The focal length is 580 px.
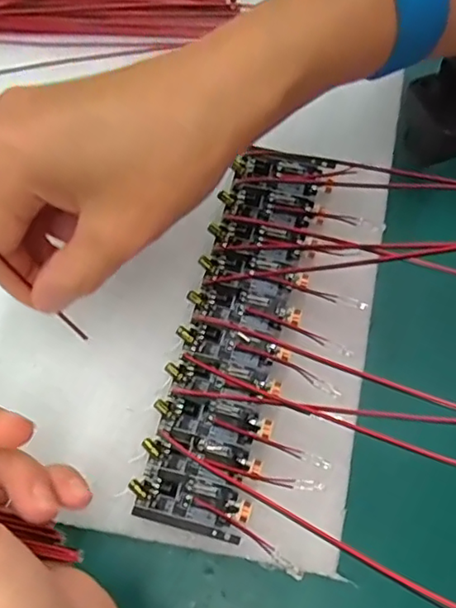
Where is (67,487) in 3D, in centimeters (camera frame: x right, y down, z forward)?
(-5.0, 5.7, 17.5)

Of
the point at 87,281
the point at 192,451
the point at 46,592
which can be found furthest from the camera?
the point at 192,451

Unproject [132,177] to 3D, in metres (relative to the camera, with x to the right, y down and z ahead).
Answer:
(-0.028, -0.036, 0.173)

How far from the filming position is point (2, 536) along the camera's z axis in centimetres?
15.0

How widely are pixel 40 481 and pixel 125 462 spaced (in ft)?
0.158

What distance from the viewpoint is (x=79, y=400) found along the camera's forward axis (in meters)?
0.228

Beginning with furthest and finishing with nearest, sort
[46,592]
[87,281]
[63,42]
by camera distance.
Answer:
[63,42] → [87,281] → [46,592]

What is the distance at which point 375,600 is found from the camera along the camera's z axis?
0.675ft

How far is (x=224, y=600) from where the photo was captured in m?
0.212

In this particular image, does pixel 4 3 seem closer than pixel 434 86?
No

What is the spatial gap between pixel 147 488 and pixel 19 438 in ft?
0.194

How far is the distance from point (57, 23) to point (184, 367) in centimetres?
17.8

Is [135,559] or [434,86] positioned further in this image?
[434,86]

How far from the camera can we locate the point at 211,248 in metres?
0.248

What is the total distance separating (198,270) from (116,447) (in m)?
0.080

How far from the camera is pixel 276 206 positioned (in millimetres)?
253

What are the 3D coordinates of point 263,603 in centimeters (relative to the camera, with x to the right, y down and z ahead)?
(1.3, 11.4, 21.0)

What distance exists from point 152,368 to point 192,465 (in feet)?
0.137

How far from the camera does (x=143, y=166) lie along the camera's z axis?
0.173 meters

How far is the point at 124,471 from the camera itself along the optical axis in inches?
8.53

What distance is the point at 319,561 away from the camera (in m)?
0.208

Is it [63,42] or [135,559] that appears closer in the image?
[135,559]
